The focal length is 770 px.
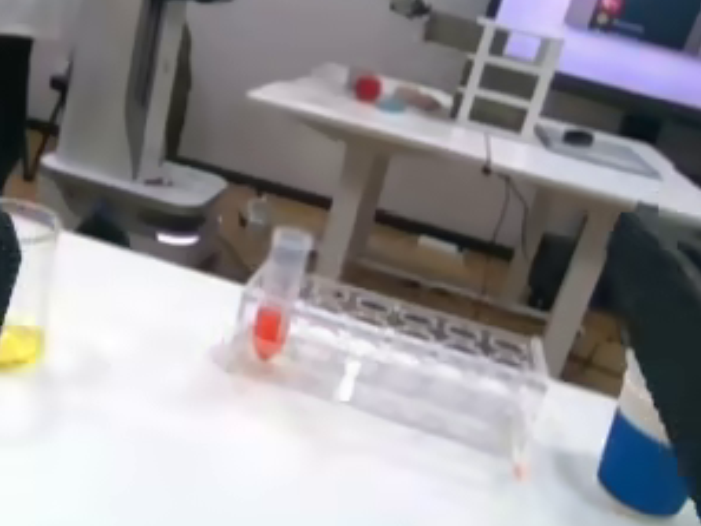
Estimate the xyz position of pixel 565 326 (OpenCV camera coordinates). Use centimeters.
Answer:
(52.3, 15.8, 197.3)

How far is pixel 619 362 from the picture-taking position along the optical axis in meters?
2.825

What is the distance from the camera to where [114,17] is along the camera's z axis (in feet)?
7.232

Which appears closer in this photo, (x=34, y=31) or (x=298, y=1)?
(x=34, y=31)

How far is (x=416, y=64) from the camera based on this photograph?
11.434 feet

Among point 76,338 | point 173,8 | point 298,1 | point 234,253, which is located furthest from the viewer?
point 298,1

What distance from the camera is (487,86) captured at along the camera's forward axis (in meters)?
2.173

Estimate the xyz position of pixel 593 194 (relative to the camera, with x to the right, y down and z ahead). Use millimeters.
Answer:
(531, -151, 1775)

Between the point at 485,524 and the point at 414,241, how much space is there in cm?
305.4

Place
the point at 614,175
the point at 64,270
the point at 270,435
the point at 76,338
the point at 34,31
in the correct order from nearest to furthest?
1. the point at 270,435
2. the point at 76,338
3. the point at 64,270
4. the point at 34,31
5. the point at 614,175

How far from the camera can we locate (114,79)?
2.272m

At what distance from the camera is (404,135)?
1.822 meters

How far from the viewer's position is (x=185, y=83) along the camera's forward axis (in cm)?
324.5

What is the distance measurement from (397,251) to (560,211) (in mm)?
687

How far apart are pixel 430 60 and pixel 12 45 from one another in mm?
2108

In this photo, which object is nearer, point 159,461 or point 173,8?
point 159,461

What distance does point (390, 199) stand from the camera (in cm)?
377.5

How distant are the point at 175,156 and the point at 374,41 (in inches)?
41.58

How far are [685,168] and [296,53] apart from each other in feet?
5.655

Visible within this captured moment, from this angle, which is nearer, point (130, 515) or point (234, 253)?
point (130, 515)

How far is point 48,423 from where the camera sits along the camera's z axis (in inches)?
19.71

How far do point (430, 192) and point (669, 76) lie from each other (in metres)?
1.133

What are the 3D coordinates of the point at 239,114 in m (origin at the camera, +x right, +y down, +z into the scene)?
(-0.544, -0.720, 3.684)
